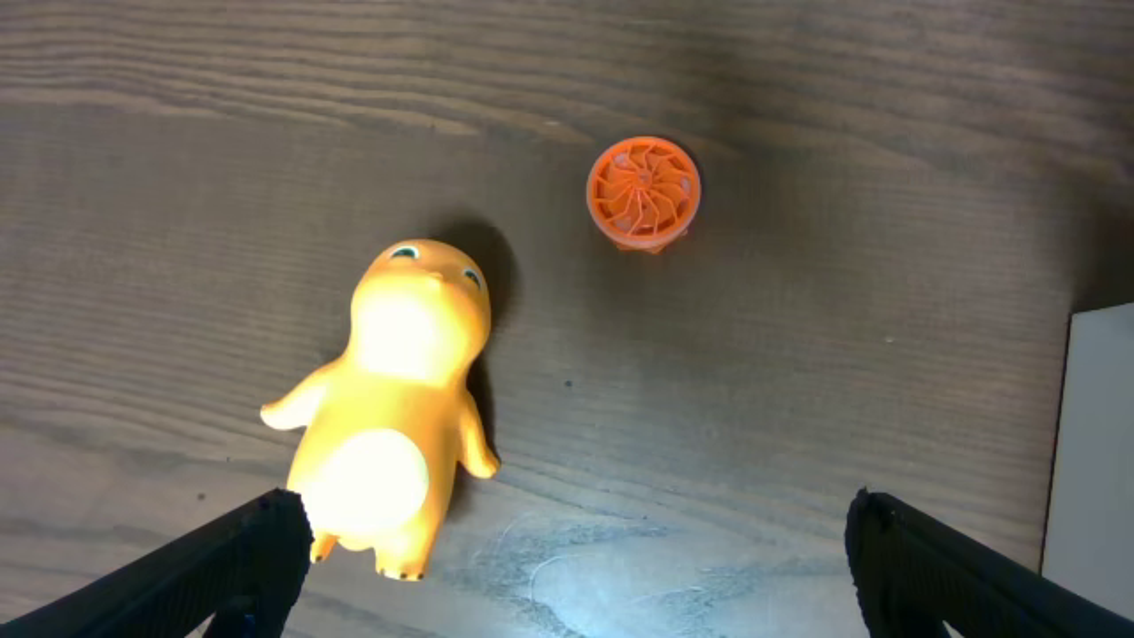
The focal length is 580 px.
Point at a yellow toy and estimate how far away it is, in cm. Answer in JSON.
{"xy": [383, 404], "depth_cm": 22.9}
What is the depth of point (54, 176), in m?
0.337
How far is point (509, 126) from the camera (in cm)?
30.0
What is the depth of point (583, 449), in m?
0.273
